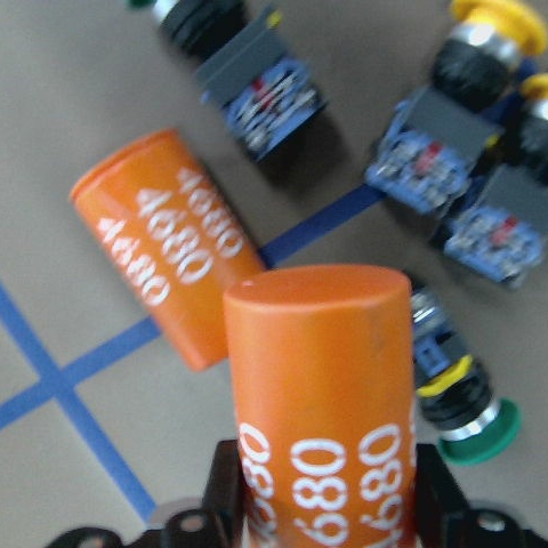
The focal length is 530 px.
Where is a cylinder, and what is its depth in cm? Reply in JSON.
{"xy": [322, 388], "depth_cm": 11.2}
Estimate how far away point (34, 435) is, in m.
0.234
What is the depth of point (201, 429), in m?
0.237
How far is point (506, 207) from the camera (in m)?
0.199
